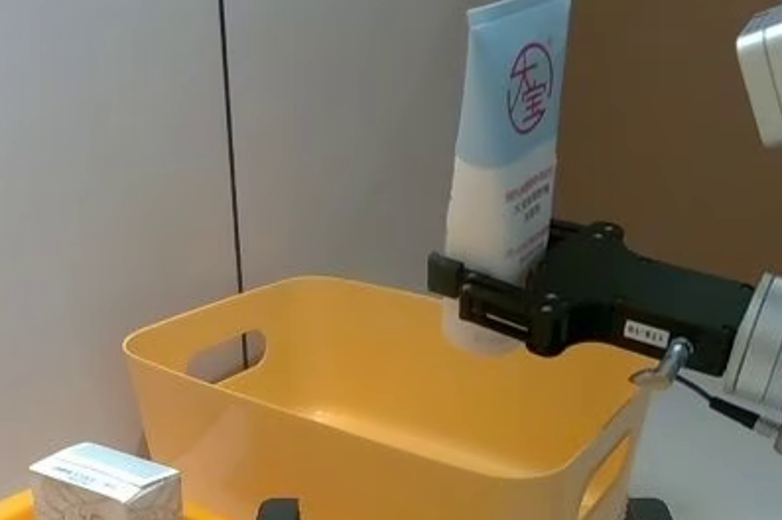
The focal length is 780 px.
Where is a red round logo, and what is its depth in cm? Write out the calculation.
Position in the image: (528, 93)
Edges: (522, 133), (537, 44)
Apparent size = sqrt((537 - 522)^2 + (133 - 44)^2) = 90 px
True size ≈ 3.7 cm
Distance = focal length * true size / apparent size = 780 * 3.7 / 90 = 32.1 cm
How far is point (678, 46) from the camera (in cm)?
77.2
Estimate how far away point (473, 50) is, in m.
0.310
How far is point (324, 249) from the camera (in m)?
0.650
